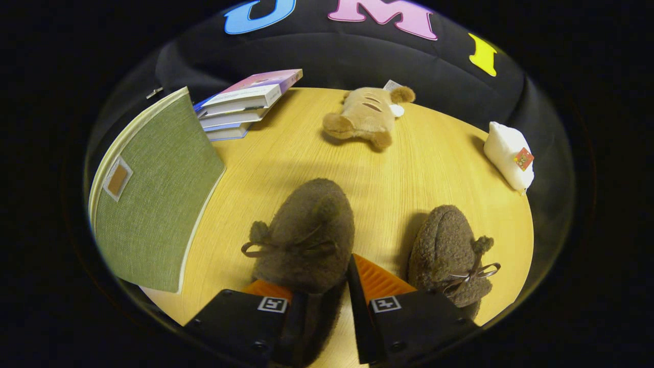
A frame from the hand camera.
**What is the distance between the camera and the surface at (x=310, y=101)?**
15.0 inches

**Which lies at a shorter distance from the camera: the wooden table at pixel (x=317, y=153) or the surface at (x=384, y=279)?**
The surface at (x=384, y=279)

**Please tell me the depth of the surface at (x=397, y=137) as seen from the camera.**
11.5 inches

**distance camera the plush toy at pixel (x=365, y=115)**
9.6 inches

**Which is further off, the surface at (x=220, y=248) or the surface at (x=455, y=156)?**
The surface at (x=455, y=156)

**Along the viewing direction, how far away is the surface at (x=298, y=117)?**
13.2 inches

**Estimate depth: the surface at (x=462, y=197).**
8.4 inches

